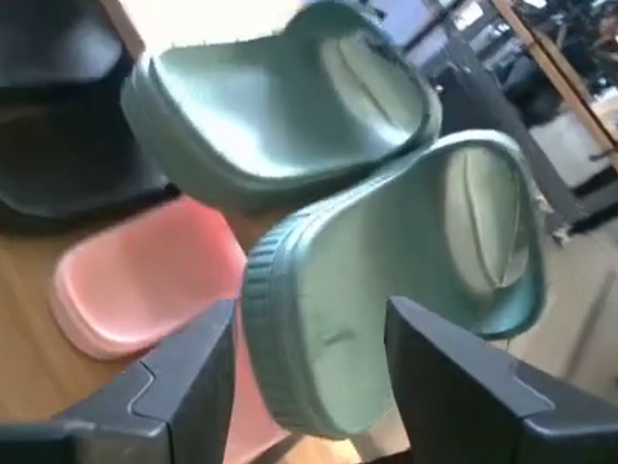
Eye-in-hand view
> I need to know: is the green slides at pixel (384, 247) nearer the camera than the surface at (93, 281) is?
Yes.
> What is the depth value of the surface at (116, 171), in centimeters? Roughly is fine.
36 cm from the camera.
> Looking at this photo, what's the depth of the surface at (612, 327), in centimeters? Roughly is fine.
It's roughly 370 cm from the lens.
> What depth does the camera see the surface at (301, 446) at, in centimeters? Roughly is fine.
It's roughly 37 cm from the lens.
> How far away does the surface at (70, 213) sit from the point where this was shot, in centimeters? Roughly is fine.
31 cm.
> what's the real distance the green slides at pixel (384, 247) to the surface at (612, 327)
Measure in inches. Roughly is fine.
Approximately 162 in.
